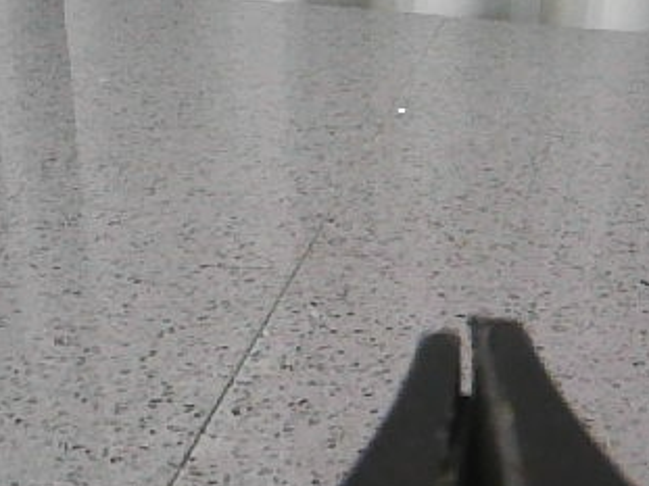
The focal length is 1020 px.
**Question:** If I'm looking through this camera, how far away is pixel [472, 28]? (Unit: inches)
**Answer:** 26.7 in

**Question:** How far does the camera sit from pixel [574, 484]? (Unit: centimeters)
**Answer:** 8.1 cm

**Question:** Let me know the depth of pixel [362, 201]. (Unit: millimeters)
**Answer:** 423 mm

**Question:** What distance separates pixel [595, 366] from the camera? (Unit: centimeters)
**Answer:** 31.5 cm

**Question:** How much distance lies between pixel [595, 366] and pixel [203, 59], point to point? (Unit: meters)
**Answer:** 0.354 m

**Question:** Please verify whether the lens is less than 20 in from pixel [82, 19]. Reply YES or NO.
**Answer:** NO

